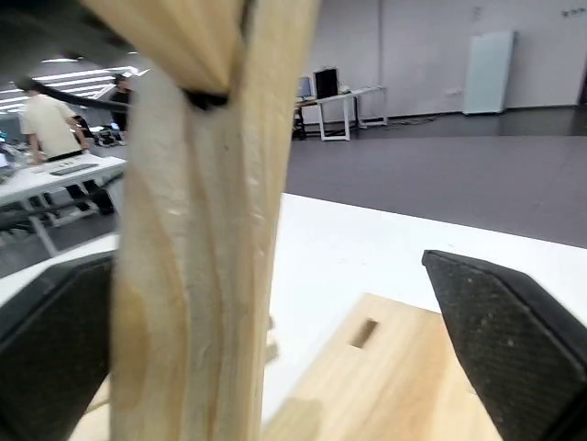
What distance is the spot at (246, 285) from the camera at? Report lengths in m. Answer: The camera is 0.067m from the spot at (246, 285).
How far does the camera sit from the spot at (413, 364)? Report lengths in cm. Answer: The depth is 23.5cm.
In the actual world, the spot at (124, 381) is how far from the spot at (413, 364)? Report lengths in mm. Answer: Somewhere around 230mm.
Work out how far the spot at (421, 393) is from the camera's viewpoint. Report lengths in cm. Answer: Somewhere near 20.8cm.
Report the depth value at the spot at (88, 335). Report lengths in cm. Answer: Approximately 6.7cm.
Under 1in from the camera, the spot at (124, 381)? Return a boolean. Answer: False
